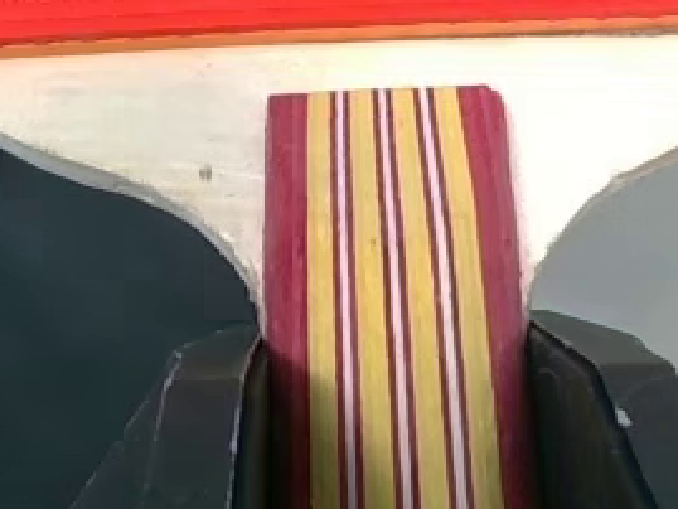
[INFO] pixel (528, 369) camera depth: 9.2 cm
[INFO] pixel (638, 13) depth: 11.7 cm
[INFO] lens-to-pixel (553, 59) distance: 11.5 cm
[INFO] spatial distance pixel (638, 13) to pixel (412, 107): 3.0 cm
[INFO] shallower of pixel (447, 84) and pixel (654, 366): pixel (654, 366)
